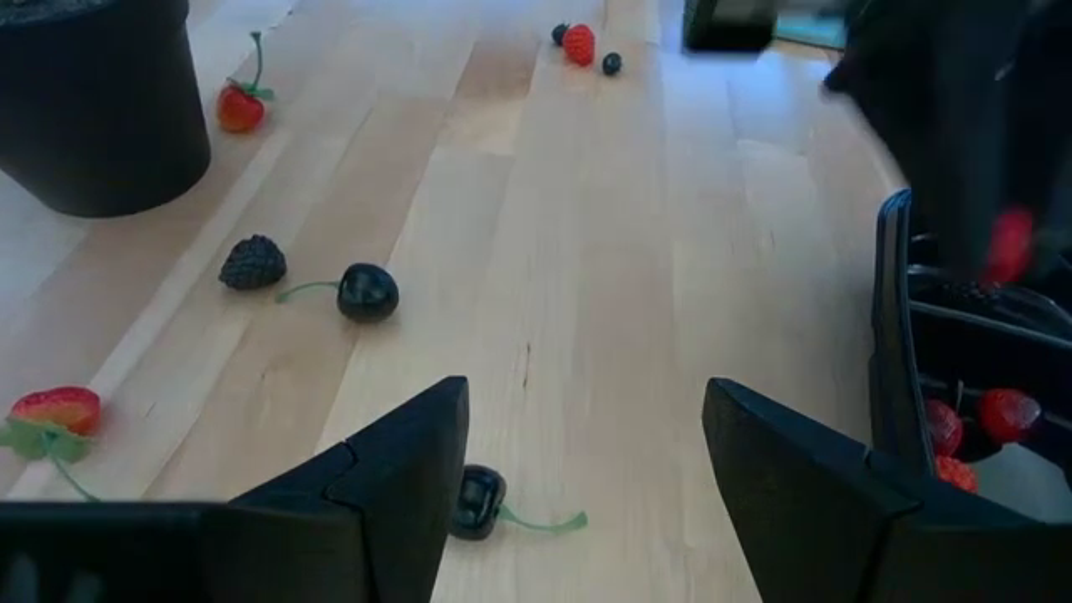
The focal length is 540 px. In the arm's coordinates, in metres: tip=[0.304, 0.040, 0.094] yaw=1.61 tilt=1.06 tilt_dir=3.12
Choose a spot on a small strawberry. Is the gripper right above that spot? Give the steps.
Small strawberry: at (943, 421)
Spot straight below the gripper: (542, 553)
Error right in the image ≈ 0.161 m
Error up in the image ≈ 0.050 m
Image right, in the arm's axes = (cos(yaw), sin(yaw)) = (cos(1.61), sin(1.61)) = (-0.039, 0.999)
Image up, in the arm's axes = (-sin(yaw), cos(yaw)) = (-0.999, -0.039)
Move = error right × image right + error up × image up = 0.161 × (-0.039, 0.999) + 0.050 × (-0.999, -0.039) = (-0.056, 0.159) m
New position = tip + move = (0.304, 0.040) + (-0.056, 0.159) = (0.248, 0.199) m
Distance to move = √((-0.056)² + 0.159²) = 0.169 m
Lined up (within 0.02 m)? 0.169 ≥ 0.02, so no
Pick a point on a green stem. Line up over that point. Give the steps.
Green stem: at (322, 283)
Spot straight below the gripper: (542, 553)
Error right in the image ≈ -0.102 m
Error up in the image ≈ 0.112 m
Image right, in the arm's axes = (cos(yaw), sin(yaw)) = (cos(1.61), sin(1.61)) = (-0.039, 0.999)
Image up, in the arm's axes = (-sin(yaw), cos(yaw)) = (-0.999, -0.039)
Move = error right × image right + error up × image up = -0.102 × (-0.039, 0.999) + 0.112 × (-0.999, -0.039) = (-0.108, -0.106) m
New position = tip + move = (0.304, 0.040) + (-0.108, -0.106) = (0.196, -0.066) m
Distance to move = √((-0.108)² + (-0.106)²) = 0.151 m
Lined up before moving (within 0.02 m)? 0.151 ≥ 0.02, so no
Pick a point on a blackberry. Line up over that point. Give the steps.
Blackberry: at (255, 267)
Spot straight below the gripper: (542, 553)
Error right in the image ≈ -0.127 m
Error up in the image ≈ 0.107 m
Image right, in the arm's axes = (cos(yaw), sin(yaw)) = (cos(1.61), sin(1.61)) = (-0.039, 0.999)
Image up, in the arm's axes = (-sin(yaw), cos(yaw)) = (-0.999, -0.039)
Move = error right × image right + error up × image up = -0.127 × (-0.039, 0.999) + 0.107 × (-0.999, -0.039) = (-0.102, -0.131) m
New position = tip + move = (0.304, 0.040) + (-0.102, -0.131) = (0.202, -0.091) m
Distance to move = √((-0.102)² + (-0.131)²) = 0.166 m
Lined up before moving (within 0.02 m)? 0.166 ≥ 0.02, so no
